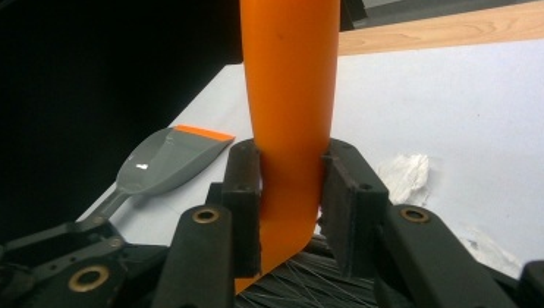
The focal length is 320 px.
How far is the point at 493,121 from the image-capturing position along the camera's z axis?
25.8 centimetres

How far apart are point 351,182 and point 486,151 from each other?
218mm

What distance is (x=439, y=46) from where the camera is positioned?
388 millimetres

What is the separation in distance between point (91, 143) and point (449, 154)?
1.944 ft

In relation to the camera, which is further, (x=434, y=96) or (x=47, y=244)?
(x=434, y=96)

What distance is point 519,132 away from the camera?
24.0 cm

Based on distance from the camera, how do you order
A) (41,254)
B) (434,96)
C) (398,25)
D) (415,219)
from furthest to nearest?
(398,25) > (434,96) > (41,254) > (415,219)

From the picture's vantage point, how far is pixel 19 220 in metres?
0.540

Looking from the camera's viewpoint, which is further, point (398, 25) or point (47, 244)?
point (398, 25)

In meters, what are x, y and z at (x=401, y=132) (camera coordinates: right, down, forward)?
(0.119, -0.020, 0.299)

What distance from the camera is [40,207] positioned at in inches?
21.92

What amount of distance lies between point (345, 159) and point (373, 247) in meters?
0.025

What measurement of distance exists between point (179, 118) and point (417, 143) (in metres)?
0.445

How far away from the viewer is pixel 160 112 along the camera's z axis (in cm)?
67.3

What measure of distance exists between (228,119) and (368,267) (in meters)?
0.437

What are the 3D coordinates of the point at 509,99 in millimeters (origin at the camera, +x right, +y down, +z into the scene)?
(194, -45, 264)

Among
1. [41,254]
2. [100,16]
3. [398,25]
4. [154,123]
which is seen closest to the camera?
[41,254]

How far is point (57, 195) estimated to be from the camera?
1.876 feet

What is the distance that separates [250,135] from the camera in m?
0.434

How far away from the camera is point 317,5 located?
76 millimetres

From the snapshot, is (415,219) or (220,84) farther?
(220,84)

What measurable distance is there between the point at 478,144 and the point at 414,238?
22.9 cm

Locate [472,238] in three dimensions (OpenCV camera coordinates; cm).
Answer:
(12.8, 5.4, 20.7)
